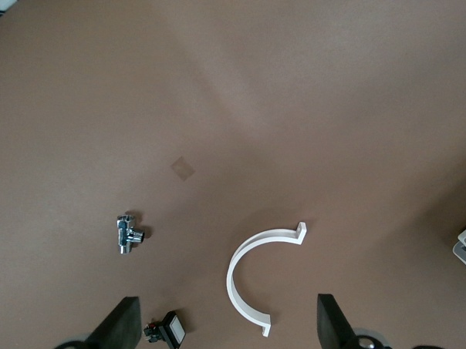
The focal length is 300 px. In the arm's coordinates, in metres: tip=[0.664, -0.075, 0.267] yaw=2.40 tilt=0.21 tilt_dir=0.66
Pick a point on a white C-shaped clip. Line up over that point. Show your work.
White C-shaped clip: pixel (231, 280)
Where the gripper would land: (248, 176)
Error right in the image ~ -0.029 m
Error up in the image ~ -0.159 m
Image right, in the arm's axes = (cos(yaw), sin(yaw)) = (cos(2.40), sin(2.40)) = (-0.737, 0.675)
Image up, in the arm's axes = (-sin(yaw), cos(yaw)) = (-0.675, -0.737)
Move = error right * image right + error up * image up = -0.029 * (-0.737, 0.675) + (-0.159) * (-0.675, -0.737) = (0.129, 0.098) m
Goal = tip + move = (0.664, -0.075) + (0.129, 0.098) = (0.793, 0.023) m
Distance to move = sqrt(0.129**2 + 0.098**2) = 0.162 m
Already lined up (within 0.02 m)? 0.162 >= 0.02, so no
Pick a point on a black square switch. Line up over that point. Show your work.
Black square switch: pixel (168, 332)
Where the gripper would land: (248, 176)
Error right in the image ~ -0.129 m
Error up in the image ~ -0.243 m
Image right, in the arm's axes = (cos(yaw), sin(yaw)) = (cos(2.40), sin(2.40)) = (-0.737, 0.675)
Image up, in the arm's axes = (-sin(yaw), cos(yaw)) = (-0.675, -0.737)
Move = error right * image right + error up * image up = -0.129 * (-0.737, 0.675) + (-0.243) * (-0.675, -0.737) = (0.259, 0.092) m
Goal = tip + move = (0.664, -0.075) + (0.259, 0.092) = (0.923, 0.017) m
Distance to move = sqrt(0.259**2 + 0.092**2) = 0.275 m
Already lined up (within 0.02 m)? 0.275 >= 0.02, so no
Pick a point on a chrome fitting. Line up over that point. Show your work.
Chrome fitting: pixel (126, 233)
Where the gripper would land: (248, 176)
Error right in the image ~ -0.180 m
Error up in the image ~ -0.080 m
Image right, in the arm's axes = (cos(yaw), sin(yaw)) = (cos(2.40), sin(2.40)) = (-0.737, 0.675)
Image up, in the arm's axes = (-sin(yaw), cos(yaw)) = (-0.675, -0.737)
Move = error right * image right + error up * image up = -0.180 * (-0.737, 0.675) + (-0.080) * (-0.675, -0.737) = (0.187, -0.063) m
Goal = tip + move = (0.664, -0.075) + (0.187, -0.063) = (0.851, -0.138) m
Distance to move = sqrt(0.187**2 + (-0.063)**2) = 0.197 m
Already lined up (within 0.02 m)? 0.197 >= 0.02, so no
